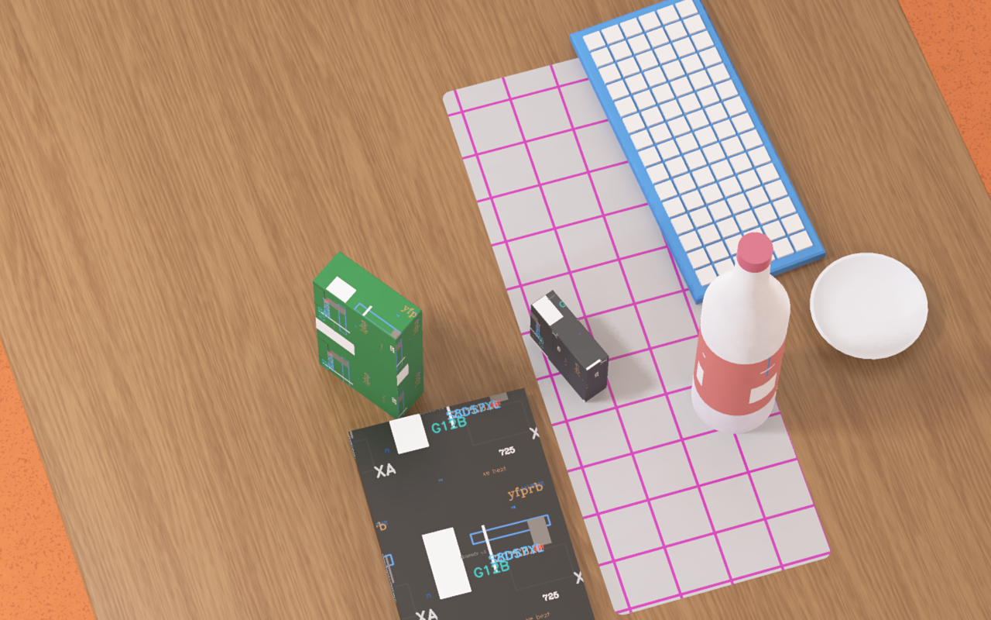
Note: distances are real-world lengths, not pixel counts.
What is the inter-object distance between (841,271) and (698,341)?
8.45 inches

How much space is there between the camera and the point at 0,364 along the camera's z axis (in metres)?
4.318

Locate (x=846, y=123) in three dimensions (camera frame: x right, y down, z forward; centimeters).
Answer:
(33.0, -17.5, 368.2)

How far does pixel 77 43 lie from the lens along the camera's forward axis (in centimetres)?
371.3

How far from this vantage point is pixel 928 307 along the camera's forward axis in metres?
3.600

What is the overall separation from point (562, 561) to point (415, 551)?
0.131m

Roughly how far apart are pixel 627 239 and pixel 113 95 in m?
0.505

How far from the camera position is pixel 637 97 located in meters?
3.673

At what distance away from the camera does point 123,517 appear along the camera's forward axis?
3504mm

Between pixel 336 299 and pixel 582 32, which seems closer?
pixel 336 299

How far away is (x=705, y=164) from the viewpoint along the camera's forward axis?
364.4 cm

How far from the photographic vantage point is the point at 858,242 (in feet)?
11.905

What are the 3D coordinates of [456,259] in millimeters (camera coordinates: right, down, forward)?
(-36, -47, 3618)

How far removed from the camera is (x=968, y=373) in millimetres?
3572

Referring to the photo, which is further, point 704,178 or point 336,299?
point 704,178

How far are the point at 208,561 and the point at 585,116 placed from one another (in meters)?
0.564

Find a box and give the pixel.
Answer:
(569, 346)

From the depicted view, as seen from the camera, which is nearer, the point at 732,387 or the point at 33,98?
the point at 732,387

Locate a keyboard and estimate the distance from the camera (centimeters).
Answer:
(694, 140), 365.3 centimeters
